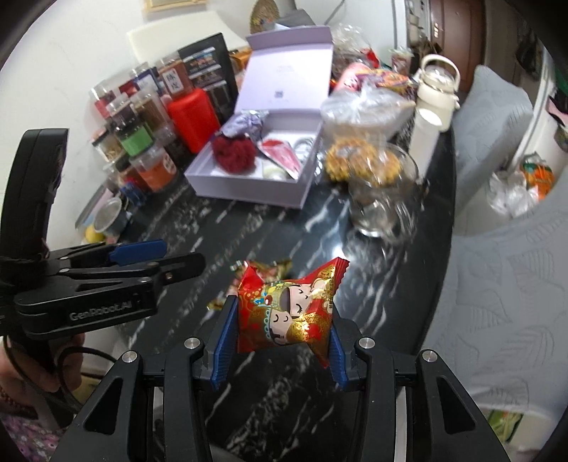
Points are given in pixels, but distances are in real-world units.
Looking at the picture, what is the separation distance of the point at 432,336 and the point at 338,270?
1.532 feet

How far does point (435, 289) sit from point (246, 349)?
0.869ft

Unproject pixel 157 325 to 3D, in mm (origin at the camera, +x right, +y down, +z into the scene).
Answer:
(-194, 132, 292)

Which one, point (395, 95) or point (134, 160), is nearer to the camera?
point (395, 95)

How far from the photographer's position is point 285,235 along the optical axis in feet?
1.07

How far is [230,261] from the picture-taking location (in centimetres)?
32.3

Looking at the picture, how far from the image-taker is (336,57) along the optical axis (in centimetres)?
51.4

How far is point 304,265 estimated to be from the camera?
29.7 cm

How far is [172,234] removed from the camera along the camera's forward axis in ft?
1.25

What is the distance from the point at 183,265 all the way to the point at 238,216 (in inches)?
9.24

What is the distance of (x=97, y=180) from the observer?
0.44 m

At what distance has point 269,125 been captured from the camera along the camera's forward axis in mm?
459

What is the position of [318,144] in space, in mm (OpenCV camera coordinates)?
(70, -177, 360)

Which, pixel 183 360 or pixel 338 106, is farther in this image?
pixel 338 106

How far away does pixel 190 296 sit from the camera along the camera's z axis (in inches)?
12.10

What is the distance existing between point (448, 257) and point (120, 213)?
0.62 m

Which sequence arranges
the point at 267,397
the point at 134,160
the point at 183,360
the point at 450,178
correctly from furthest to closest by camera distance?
the point at 134,160 → the point at 450,178 → the point at 267,397 → the point at 183,360

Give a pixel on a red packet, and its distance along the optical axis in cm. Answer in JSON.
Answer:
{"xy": [289, 309], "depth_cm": 9.1}
